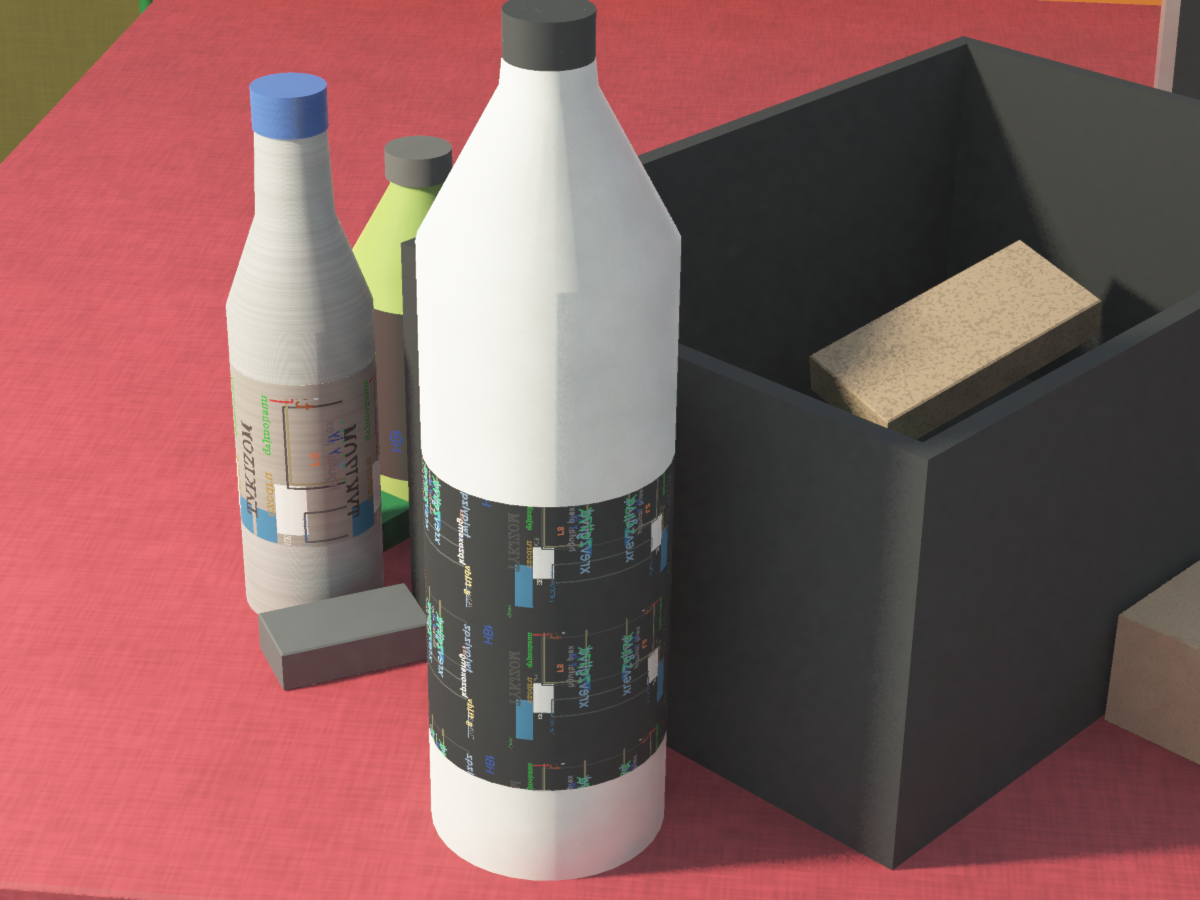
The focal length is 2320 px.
[request] how far apart the block at x=343, y=636 and the bottle at x=548, y=468
[reply] 0.220 m
[request] Please estimate how far the box at x=957, y=343 lies from point x=694, y=293.
[reply] 0.123 m
[request] Let me know the depth of the bottle at x=548, y=468.
[reply] 0.761 m
[request] What depth would a depth sensor at the camera report for the box at x=957, y=343?
[reply] 1.063 m
[request] Let me know the depth of point x=1099, y=164.
[reply] 1.128 m
